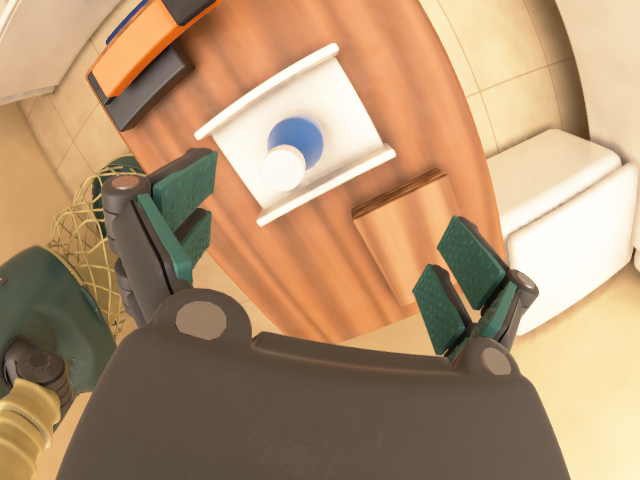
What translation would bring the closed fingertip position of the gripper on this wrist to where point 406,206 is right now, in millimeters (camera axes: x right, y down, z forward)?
(92, -32, 165)

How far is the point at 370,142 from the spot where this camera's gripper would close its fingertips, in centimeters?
18.8

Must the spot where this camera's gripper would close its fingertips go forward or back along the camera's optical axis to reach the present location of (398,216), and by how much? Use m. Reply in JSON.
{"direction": "forward", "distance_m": 0.172}

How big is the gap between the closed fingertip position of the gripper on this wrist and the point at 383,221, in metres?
0.189

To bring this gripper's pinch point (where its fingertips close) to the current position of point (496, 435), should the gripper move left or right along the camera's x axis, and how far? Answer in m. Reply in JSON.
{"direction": "right", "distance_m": 0.023}

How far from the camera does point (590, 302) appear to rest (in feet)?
2.582

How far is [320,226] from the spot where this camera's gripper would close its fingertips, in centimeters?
21.7

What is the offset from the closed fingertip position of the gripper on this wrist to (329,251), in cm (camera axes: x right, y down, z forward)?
(0.9, 2.0, 23.6)

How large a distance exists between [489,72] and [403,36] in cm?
101.0

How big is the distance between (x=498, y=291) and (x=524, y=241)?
2.558ft

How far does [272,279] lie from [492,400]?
373mm

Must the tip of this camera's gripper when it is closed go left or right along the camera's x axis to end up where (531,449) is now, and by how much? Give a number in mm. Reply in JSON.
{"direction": "right", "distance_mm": 30}

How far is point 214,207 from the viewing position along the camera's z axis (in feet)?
1.096

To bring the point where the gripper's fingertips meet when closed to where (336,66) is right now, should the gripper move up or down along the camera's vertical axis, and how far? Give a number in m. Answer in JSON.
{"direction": "up", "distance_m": 0.170}

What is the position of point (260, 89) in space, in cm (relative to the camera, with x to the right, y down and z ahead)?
(-5.7, -14.3, 23.0)

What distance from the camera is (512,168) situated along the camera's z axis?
0.863 m

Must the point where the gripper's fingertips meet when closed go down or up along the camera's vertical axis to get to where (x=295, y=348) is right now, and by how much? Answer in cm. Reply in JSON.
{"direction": "down", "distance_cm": 2.3}

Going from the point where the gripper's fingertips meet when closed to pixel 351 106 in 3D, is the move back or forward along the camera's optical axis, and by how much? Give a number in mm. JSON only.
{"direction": "forward", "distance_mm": 131}

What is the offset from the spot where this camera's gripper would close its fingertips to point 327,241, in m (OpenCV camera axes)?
(0.006, 0.007, 0.228)

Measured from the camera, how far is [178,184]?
0.080 meters
